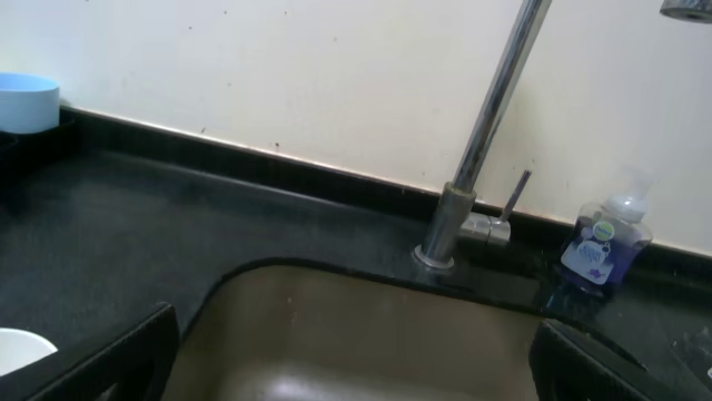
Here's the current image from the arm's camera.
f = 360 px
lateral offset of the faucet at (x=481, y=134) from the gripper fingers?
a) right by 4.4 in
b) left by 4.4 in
a
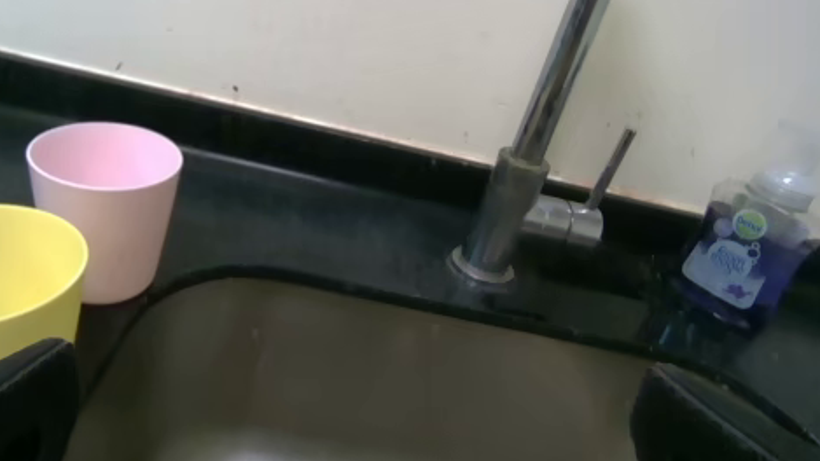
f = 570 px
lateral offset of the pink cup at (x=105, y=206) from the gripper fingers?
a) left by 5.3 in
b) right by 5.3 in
a
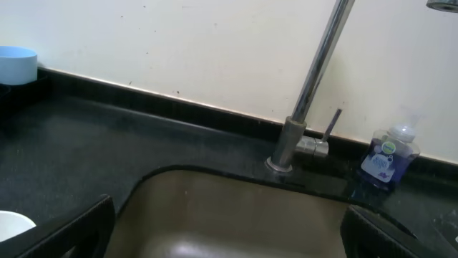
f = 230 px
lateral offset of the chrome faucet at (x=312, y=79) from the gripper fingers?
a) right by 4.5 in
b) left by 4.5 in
a
